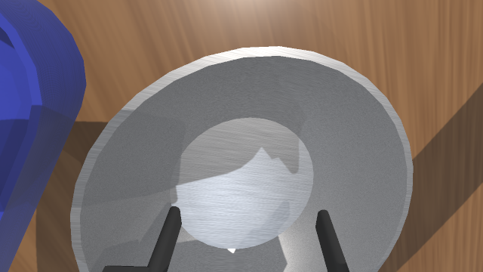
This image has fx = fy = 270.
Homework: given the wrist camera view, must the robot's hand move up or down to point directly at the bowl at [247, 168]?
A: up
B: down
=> A: up
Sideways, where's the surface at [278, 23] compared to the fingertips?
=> Right: 12 millimetres.
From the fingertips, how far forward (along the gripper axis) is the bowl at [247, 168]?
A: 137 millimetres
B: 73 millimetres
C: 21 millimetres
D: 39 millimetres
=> C: 21 millimetres
